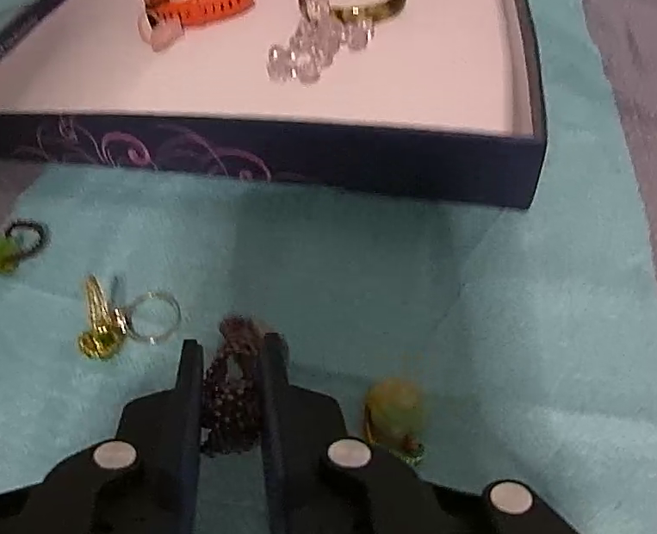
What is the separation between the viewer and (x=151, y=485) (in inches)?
2.77

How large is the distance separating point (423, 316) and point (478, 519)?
0.088m

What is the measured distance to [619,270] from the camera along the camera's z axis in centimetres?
15.7

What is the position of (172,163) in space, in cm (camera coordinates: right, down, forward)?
(-6.1, -4.1, 19.8)

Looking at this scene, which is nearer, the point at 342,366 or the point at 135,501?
the point at 135,501

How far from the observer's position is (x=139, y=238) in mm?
185

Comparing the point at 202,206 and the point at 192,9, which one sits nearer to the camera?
the point at 202,206

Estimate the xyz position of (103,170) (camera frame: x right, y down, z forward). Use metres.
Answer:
(-0.097, -0.042, 0.211)

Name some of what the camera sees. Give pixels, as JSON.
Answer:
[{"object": "dark beaded bracelet", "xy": [233, 391]}]

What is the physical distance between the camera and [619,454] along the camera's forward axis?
122 mm

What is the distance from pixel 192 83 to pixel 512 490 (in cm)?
23.1

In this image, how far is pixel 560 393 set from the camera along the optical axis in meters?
0.136

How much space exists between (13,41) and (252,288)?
24.7 cm

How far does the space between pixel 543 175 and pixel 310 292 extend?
9.9cm

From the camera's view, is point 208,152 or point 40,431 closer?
point 40,431

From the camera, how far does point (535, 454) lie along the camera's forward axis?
0.414 feet

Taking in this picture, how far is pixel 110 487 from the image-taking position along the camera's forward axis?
0.215ft

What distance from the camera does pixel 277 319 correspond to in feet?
0.523
